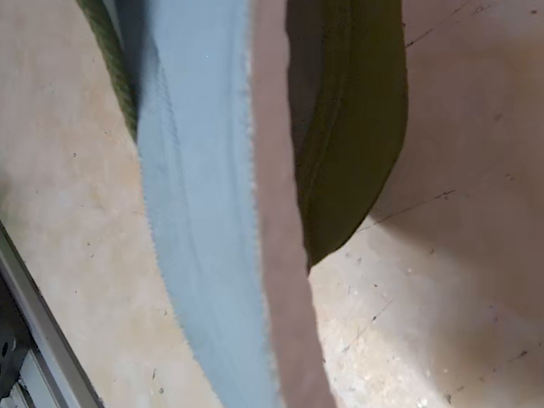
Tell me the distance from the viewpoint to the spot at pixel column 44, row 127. about 37.9 centimeters
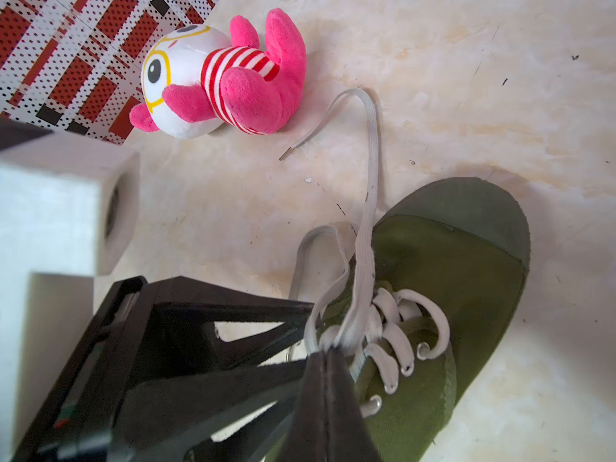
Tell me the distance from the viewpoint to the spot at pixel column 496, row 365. about 16.5 centimeters
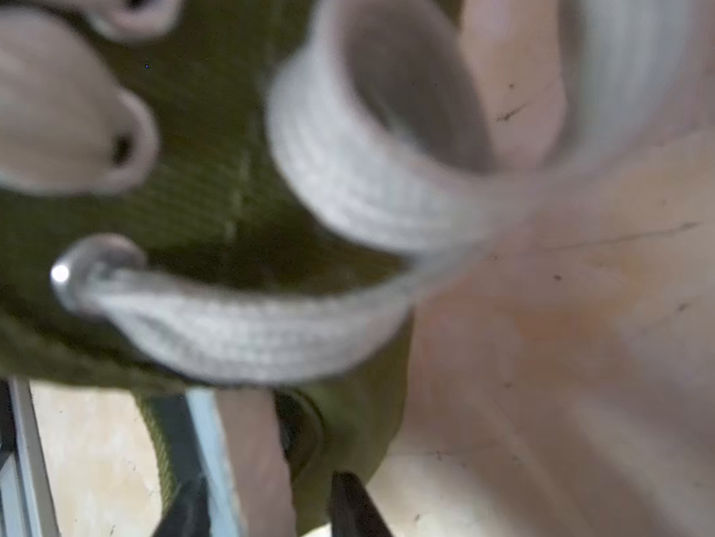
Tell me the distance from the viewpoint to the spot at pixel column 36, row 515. about 24.4 centimeters
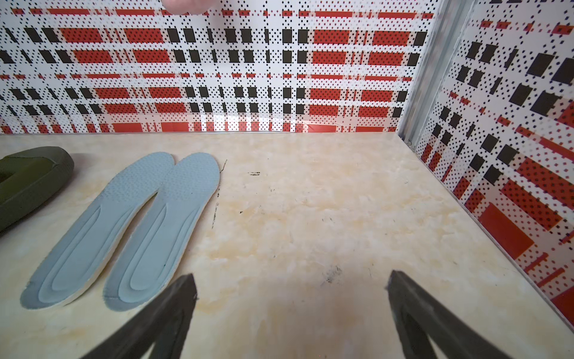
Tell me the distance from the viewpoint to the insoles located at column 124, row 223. about 26.0 centimeters
